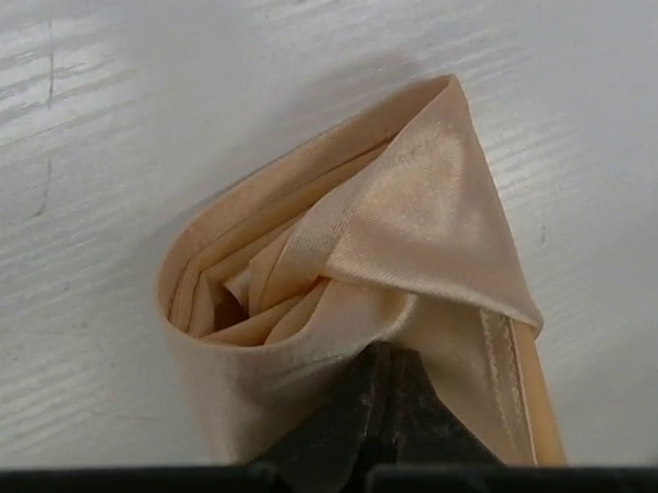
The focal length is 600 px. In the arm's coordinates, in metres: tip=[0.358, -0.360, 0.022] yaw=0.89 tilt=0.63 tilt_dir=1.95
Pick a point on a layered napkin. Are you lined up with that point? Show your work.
Layered napkin: pixel (370, 237)
Going straight down, the gripper lands at: (383, 344)
Offset right in the picture ≈ -0.008 m
Offset up in the picture ≈ 0.035 m
Picture right, in the arm's axes = (cos(yaw), sin(yaw)) = (cos(0.89), sin(0.89)) = (0.629, 0.777)
Picture up, in the arm's axes = (-sin(yaw), cos(yaw)) = (-0.777, 0.629)
Move = offset right × picture right + offset up × picture up = -0.008 × (0.629, 0.777) + 0.035 × (-0.777, 0.629) = (-0.032, 0.016) m
New position = tip + move = (0.358, -0.360) + (-0.032, 0.016) = (0.326, -0.344) m
Distance to move = √((-0.032)² + 0.016²) = 0.036 m
Lined up (within 0.02 m)? 0.036 ≥ 0.02, so no
